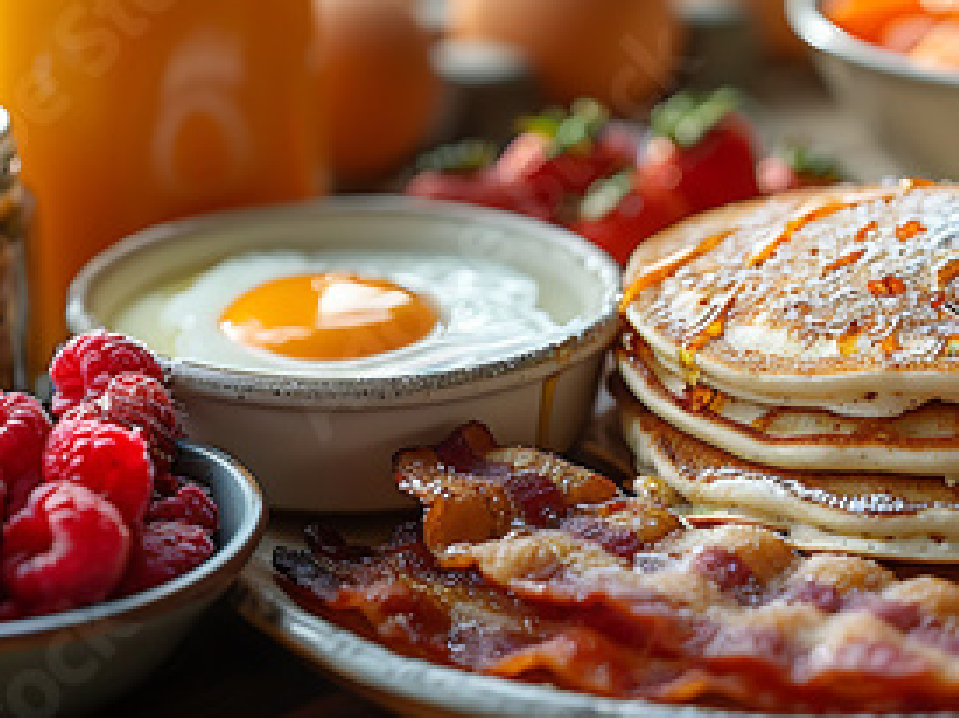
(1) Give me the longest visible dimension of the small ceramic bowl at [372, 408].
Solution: 0.097 meters
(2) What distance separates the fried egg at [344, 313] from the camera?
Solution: 0.603 meters
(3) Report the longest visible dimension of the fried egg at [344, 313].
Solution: 0.083 meters
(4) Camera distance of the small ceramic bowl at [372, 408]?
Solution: 0.572 meters
